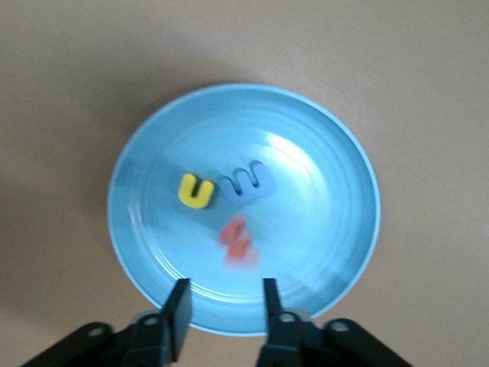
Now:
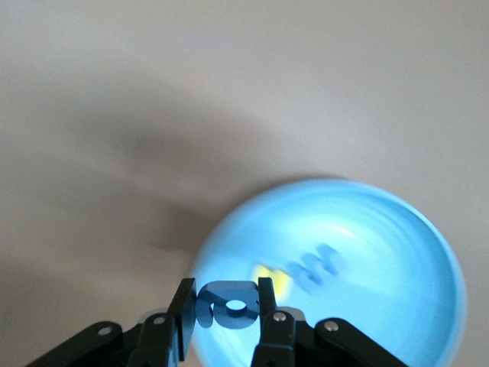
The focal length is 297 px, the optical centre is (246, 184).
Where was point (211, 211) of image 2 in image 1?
[143, 113]
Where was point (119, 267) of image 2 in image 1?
[46, 164]
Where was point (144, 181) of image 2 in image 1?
[74, 72]
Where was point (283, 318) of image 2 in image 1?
on the gripper
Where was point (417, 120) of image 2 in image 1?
[364, 39]
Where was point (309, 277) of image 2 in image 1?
[238, 192]
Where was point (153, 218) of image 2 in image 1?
[83, 114]
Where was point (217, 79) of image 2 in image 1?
out of view
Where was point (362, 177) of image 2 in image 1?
[301, 95]
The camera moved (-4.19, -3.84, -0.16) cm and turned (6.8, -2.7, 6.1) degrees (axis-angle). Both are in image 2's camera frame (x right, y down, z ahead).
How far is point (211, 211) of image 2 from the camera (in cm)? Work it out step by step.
Same point in image 1: (143, 113)
Lens distortion: small
Without the rotation = (143, 113) rotated by (-6.8, 2.7, -6.1) degrees = (155, 160)
Parallax in x = 155 - 211 = -56 px
Pixels from centre = 155 - 246 = -91 px
Depth = (focal length * move right - pixels from centre * move ahead) / parallax = (297 * (-4.19) - (-91) * (-0.16)) / (-56) = (-1244.43 - 14.56) / (-56) = -1258.99 / (-56) = 22.5 cm
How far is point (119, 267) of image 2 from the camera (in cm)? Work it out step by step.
Same point in image 1: (46, 164)
Lens distortion: small
Without the rotation = (46, 164) rotated by (-6.8, 2.7, -6.1) degrees = (66, 219)
Parallax in x = 66 - 119 = -53 px
Pixels from centre = 66 - 246 = -180 px
Depth = (focal length * move right - pixels from centre * move ahead) / parallax = (297 * (-4.19) - (-180) * (-0.16)) / (-53) = (-1244.43 - 28.8) / (-53) = -1273.23 / (-53) = 24.0 cm
